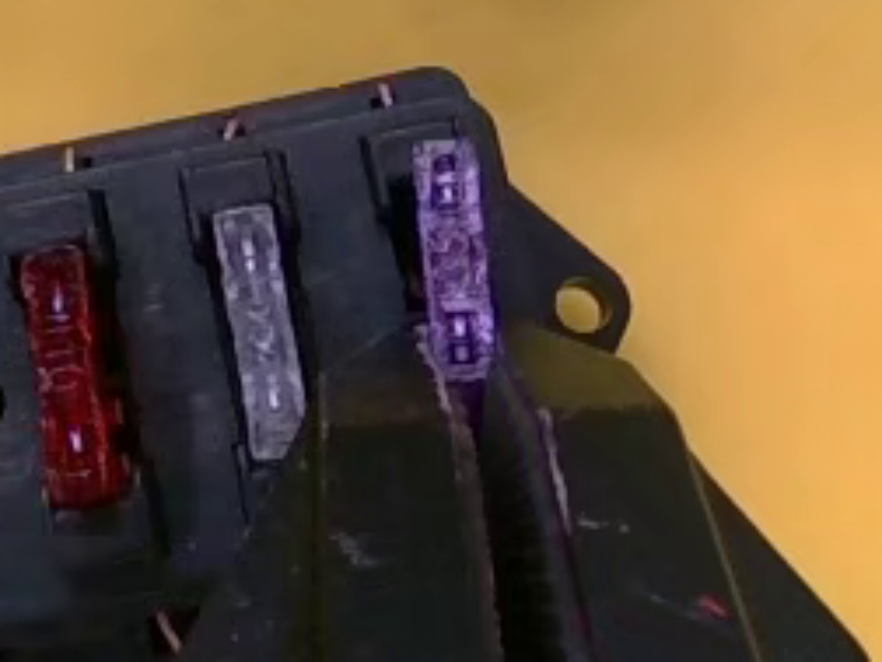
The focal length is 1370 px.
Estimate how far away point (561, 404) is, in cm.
7.8
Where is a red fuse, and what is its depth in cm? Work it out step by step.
Position in the image: (85, 467)
Opposite edges: (58, 248), (91, 505)
Span in the image = sqrt((91 - 58)**2 + (505 - 248)**2) = 259 px
Actual span ~ 2.3 cm
Depth = focal length * actual span / span in the image = 1370 * 2.3 / 259 = 12.2 cm
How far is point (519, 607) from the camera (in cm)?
7.2
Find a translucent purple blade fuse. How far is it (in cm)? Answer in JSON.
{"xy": [274, 397], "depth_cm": 11.9}
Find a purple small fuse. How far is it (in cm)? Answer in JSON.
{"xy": [453, 229], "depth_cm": 11.0}
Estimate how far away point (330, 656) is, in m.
0.06
